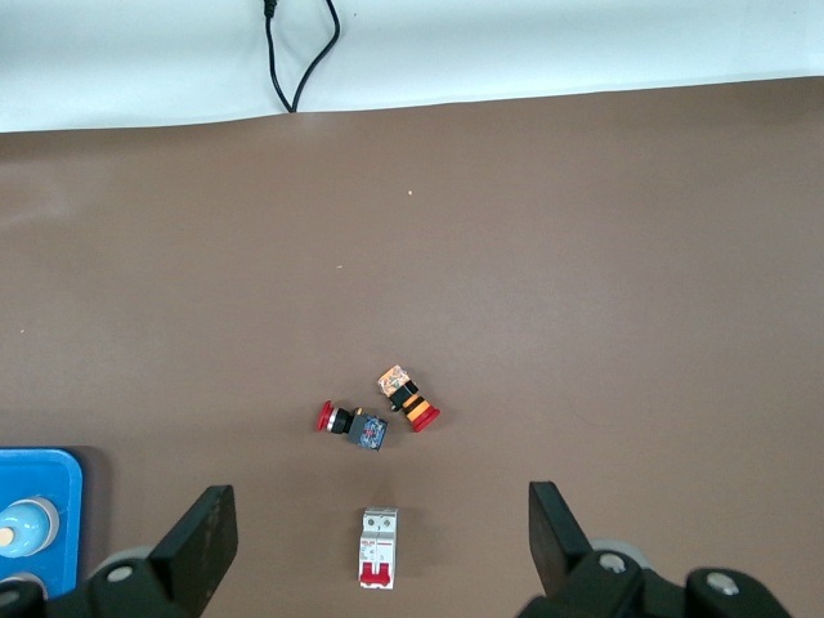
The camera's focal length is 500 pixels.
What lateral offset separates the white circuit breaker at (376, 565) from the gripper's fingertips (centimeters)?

From here, 2.6 cm to the left.

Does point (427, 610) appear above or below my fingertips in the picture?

Point (427, 610) appears below the fingertips in the picture.

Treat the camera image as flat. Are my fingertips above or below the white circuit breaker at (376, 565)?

The fingertips appear above the white circuit breaker at (376, 565) in the camera image.

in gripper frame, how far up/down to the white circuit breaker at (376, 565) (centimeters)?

It's 24.6 cm down in the gripper's frame.

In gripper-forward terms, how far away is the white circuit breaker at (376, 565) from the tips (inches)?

12.9 in from the fingertips.

